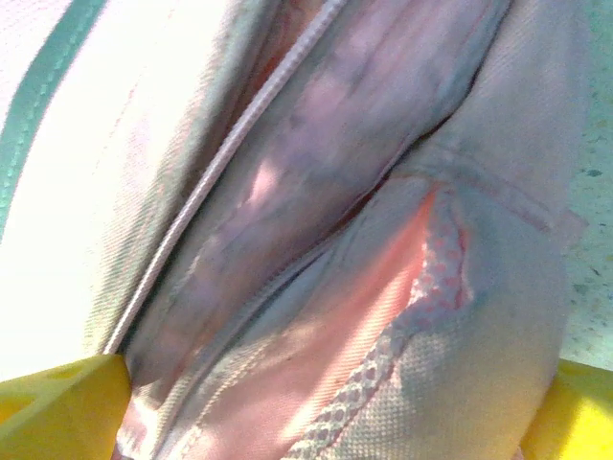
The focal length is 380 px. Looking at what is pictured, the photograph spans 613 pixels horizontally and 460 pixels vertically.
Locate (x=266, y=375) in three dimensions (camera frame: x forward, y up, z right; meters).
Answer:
(0.084, -0.032, -0.009)

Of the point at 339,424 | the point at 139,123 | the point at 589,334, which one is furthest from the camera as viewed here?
the point at 589,334

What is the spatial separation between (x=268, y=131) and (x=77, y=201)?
0.06 m

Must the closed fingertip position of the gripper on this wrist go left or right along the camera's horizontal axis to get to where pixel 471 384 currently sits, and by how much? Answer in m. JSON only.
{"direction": "right", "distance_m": 0.029}

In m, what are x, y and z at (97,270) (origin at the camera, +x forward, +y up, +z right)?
(0.094, -0.009, -0.053)

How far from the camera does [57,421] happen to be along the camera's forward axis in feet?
0.23

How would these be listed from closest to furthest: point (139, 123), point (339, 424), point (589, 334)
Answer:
point (339, 424), point (139, 123), point (589, 334)

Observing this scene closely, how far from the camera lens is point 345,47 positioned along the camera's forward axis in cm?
8.0

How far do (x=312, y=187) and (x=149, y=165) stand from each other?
0.04 m

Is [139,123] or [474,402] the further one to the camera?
[139,123]

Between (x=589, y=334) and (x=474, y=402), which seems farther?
(x=589, y=334)

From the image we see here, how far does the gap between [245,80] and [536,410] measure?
92mm

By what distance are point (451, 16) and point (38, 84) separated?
0.12 metres

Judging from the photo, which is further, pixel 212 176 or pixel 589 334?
pixel 589 334

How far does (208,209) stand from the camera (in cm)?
8.6

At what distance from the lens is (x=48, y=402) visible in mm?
68

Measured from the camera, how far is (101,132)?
0.322 ft

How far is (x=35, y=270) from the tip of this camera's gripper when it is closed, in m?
0.09

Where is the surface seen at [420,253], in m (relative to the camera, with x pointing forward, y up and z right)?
(0.076, -0.004, 0.023)

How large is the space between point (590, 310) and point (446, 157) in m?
0.09

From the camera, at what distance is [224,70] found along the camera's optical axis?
0.263 ft

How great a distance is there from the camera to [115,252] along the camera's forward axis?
0.296 ft

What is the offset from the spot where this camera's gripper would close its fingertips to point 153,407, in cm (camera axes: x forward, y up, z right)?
(0.0, -0.9, -4.0)

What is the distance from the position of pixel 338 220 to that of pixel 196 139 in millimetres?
37

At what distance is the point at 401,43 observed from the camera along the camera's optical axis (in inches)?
3.21

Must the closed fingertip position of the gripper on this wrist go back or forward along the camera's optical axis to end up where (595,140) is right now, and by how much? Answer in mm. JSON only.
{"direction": "forward", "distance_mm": 31}

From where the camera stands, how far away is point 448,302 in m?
0.07
